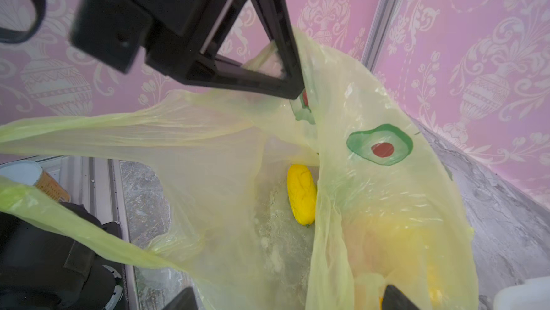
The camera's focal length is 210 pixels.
how far ahead along the gripper direction is the yellow oblong fruit
Report lengths in inches. Roughly is fine. Tell me briefly.
Answer: The axial distance from the jaws to the yellow oblong fruit is 9 in.
Does the yellow oblong fruit appear on the left or right relative to the tool tip? Tell me briefly.
Answer: The yellow oblong fruit lies to the gripper's right.
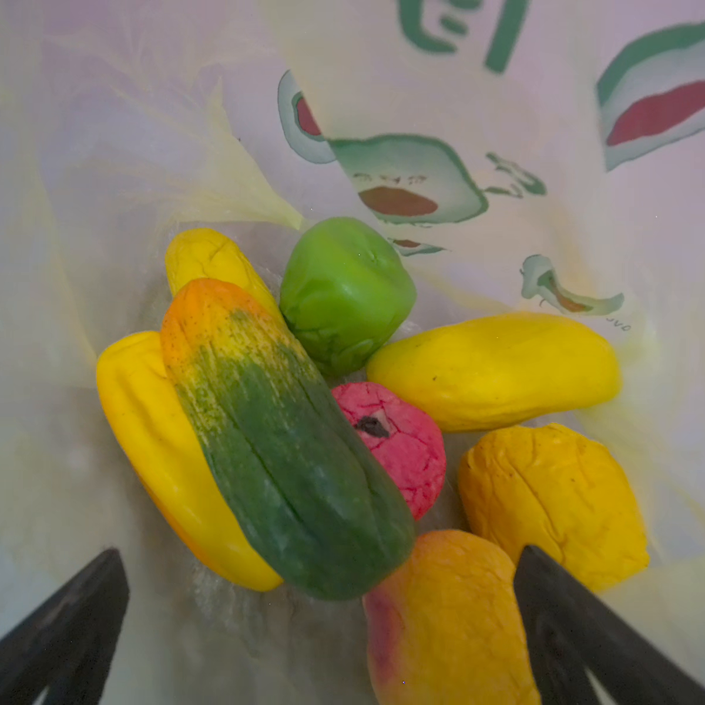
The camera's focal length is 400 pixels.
how far ahead along the gripper direction is the fruit at 495,366
Report lengths in inches. Roughly is fine. Tell me briefly.
Answer: The axial distance from the jaws to the fruit at 495,366 is 4 in.
Does the fruit at 495,366 appear on the left or right relative to the tool tip? Tell me briefly.
Answer: The fruit at 495,366 lies to the gripper's right.
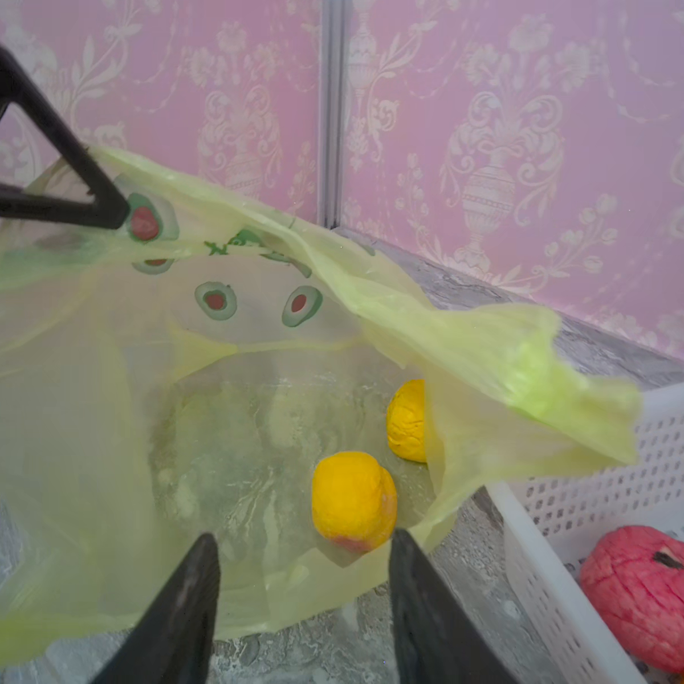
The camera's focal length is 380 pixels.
how far ahead along the gripper direction is the round orange-yellow fruit at 351,500
Report lengths in inches. Roughly is fine. Tell me briefly.
Answer: The axial distance from the jaws to the round orange-yellow fruit at 351,500 is 5 in.
Does the round orange-yellow fruit at 351,500 appear on the left or right relative to the tool tip? Tell me briefly.
Answer: The round orange-yellow fruit at 351,500 lies to the gripper's right.
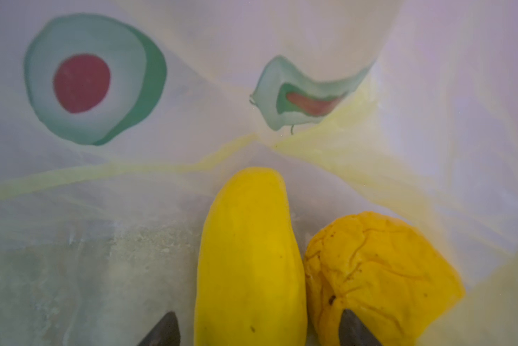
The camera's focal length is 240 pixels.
how far ahead along the gripper direction is the yellow fruit at 245,247
Report lengths in inches. Roughly is fine. Tell me briefly.
Answer: The axial distance from the jaws to the yellow fruit at 245,247 is 1 in.
Does the orange-yellow fruit at 377,269 appear on the left or right relative to the tool tip? Tell me briefly.
Answer: The orange-yellow fruit at 377,269 lies to the gripper's right.
